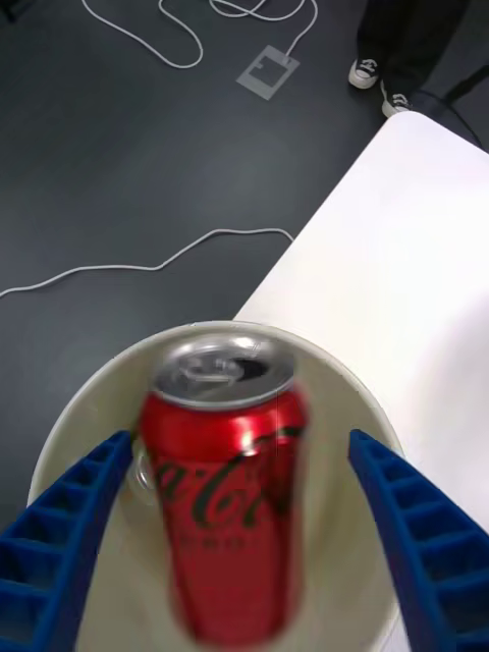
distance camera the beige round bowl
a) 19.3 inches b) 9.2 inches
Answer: b) 9.2 inches
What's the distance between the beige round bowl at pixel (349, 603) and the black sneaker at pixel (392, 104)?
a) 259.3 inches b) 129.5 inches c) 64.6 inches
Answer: c) 64.6 inches
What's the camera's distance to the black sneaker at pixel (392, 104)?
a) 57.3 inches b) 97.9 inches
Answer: a) 57.3 inches
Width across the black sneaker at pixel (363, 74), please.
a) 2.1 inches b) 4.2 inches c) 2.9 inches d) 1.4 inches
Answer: b) 4.2 inches
